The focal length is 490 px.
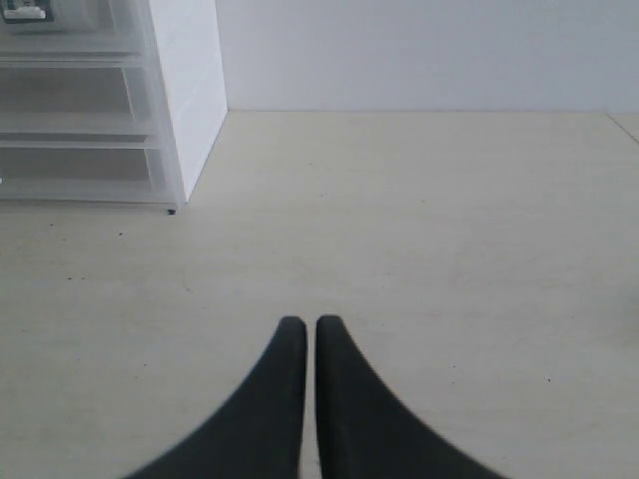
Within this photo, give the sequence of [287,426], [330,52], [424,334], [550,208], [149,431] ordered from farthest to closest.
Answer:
[330,52], [550,208], [424,334], [149,431], [287,426]

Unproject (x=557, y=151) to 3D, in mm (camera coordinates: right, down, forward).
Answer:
(280, -80, 579)

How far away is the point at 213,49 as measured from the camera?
0.586 metres

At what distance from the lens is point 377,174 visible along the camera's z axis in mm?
540

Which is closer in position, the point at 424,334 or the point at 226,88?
the point at 424,334

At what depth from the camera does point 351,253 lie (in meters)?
0.425

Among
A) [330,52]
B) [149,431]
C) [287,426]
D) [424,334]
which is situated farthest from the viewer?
[330,52]

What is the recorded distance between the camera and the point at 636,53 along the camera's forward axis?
0.619m

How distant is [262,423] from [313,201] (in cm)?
42.6

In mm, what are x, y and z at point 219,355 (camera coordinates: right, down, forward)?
(-68, 93, 337)

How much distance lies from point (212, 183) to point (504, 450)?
369mm

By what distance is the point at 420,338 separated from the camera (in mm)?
347

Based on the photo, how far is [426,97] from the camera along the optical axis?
0.661 m

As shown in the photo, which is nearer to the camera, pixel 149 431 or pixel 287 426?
pixel 287 426

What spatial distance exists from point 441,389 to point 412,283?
0.098 metres

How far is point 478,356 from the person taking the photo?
1.099ft

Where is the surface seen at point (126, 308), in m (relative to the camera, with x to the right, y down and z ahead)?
(-0.145, 0.067, 0.373)

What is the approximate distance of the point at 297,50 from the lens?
2.062ft

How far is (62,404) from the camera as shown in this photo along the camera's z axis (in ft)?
1.007

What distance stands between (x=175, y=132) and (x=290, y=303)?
0.639ft

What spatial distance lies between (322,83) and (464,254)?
334 mm

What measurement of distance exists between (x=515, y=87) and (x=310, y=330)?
0.635 metres
